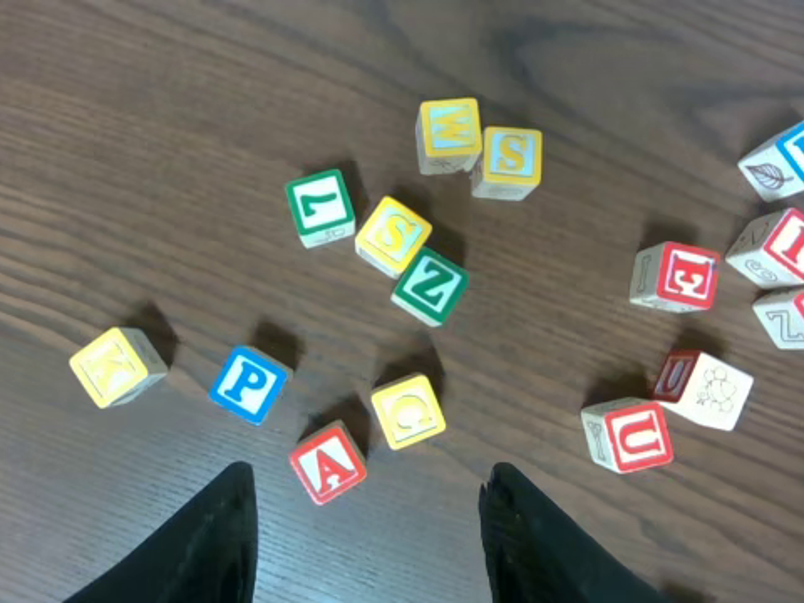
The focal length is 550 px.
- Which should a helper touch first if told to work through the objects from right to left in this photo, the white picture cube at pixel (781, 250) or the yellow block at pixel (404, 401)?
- The white picture cube
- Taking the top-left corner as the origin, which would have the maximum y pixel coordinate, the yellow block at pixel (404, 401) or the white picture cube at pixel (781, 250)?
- The yellow block
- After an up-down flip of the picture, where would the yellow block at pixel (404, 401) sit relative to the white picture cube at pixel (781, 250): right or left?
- Left
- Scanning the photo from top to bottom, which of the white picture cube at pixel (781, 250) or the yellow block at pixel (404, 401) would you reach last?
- The yellow block
